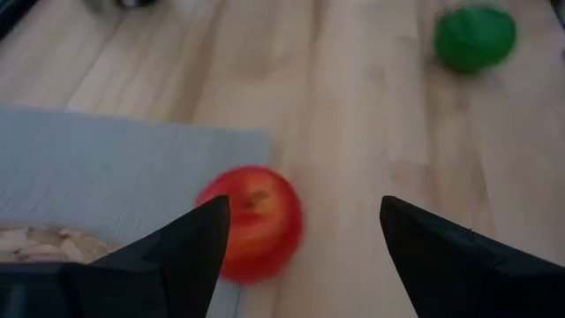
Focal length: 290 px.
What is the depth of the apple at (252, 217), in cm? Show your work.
Actual size ≈ 7.8 cm
Edges: (235, 168), (273, 276)
Size in pixels = √((273 − 235)² + (276 − 168)²) = 114 px
Distance = focal length × actual size ÷ size in pixels = 290 × 7.8 ÷ 114 = 19.8 cm
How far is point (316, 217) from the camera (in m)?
0.255
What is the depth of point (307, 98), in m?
0.321
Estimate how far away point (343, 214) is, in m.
0.257
